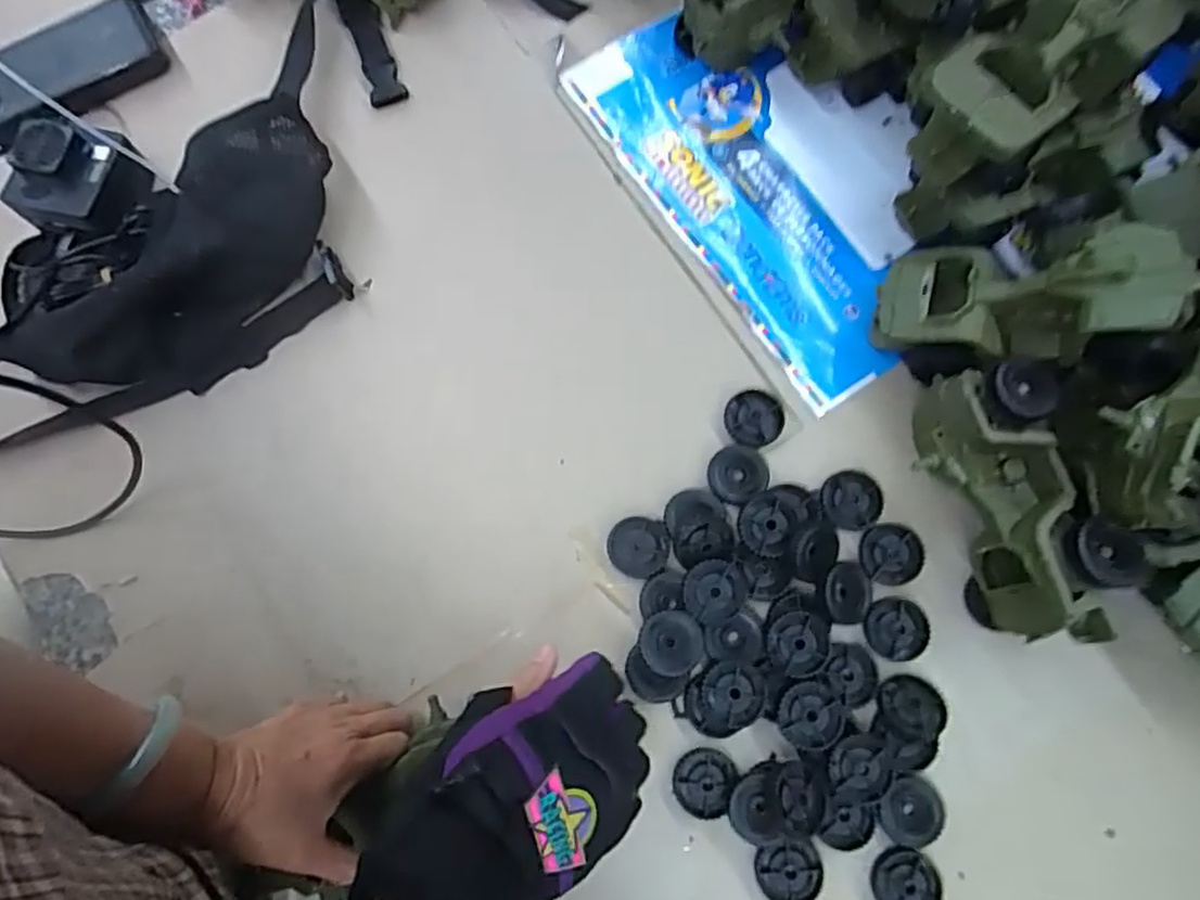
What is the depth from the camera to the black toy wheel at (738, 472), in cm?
53.3
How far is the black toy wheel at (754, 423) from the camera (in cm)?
54.2
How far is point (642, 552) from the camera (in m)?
0.521
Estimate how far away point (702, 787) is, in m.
0.486
